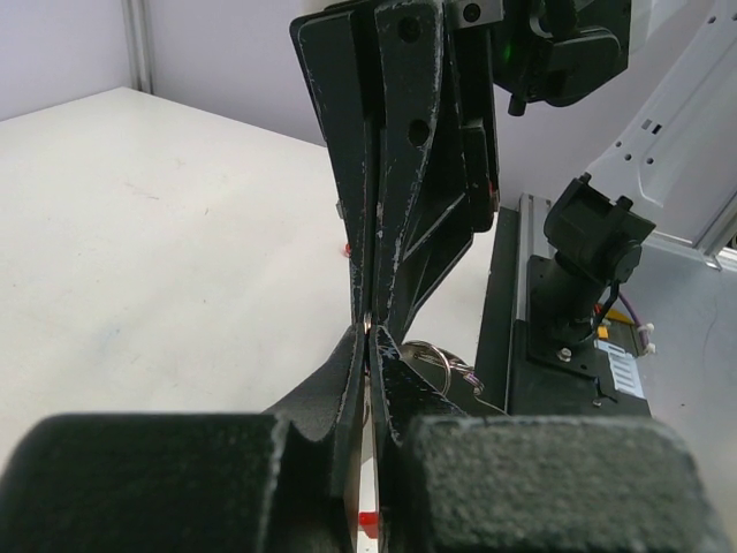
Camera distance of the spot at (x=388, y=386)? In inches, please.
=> 3.7 inches
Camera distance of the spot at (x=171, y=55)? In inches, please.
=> 31.7 inches
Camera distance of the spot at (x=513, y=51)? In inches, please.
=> 9.6 inches
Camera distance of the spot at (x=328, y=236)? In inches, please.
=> 21.6 inches
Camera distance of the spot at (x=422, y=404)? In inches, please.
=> 3.3 inches
